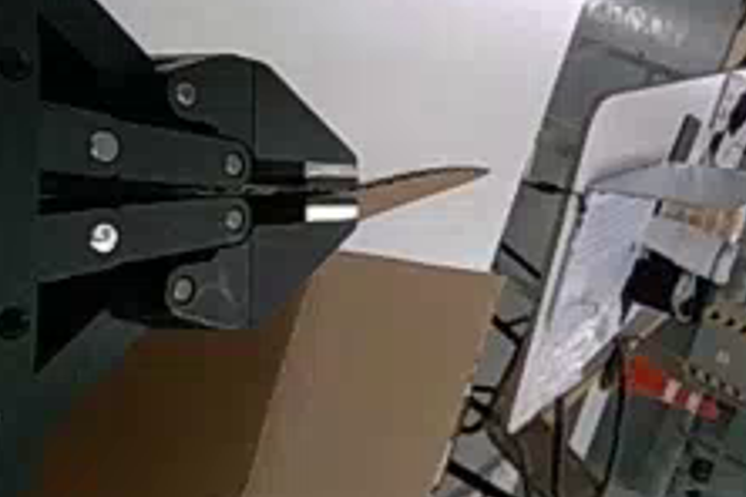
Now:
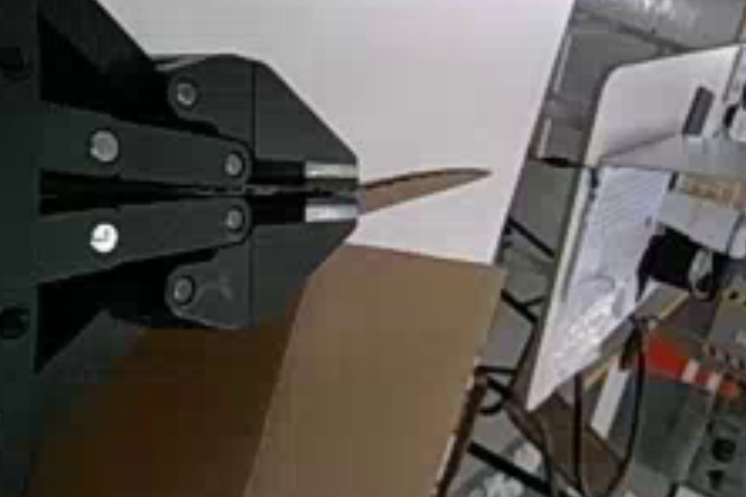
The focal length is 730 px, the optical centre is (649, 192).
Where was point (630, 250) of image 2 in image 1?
[614, 275]
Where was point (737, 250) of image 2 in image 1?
[720, 276]
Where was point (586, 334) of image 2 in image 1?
[569, 358]
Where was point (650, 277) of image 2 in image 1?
[633, 300]
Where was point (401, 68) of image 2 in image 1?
[403, 110]
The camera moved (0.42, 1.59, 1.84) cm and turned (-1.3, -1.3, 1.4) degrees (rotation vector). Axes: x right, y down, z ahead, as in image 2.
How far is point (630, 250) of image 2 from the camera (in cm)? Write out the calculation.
In image 1: (614, 275)
Lens distortion: small
Without the rotation = (614, 275) rotated by (1.3, 1.3, -1.4) degrees = (632, 259)
Parallax in y = 259 - 250 = 9 px, too small to triangulate
Depth ~ 136.0 cm
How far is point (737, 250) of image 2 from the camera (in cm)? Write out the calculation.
In image 1: (720, 276)
Lens distortion: small
Without the rotation = (720, 276) rotated by (1.3, 1.3, -1.4) degrees = (738, 257)
Parallax in y = 257 - 250 = 7 px, too small to triangulate
Depth ~ 146.1 cm
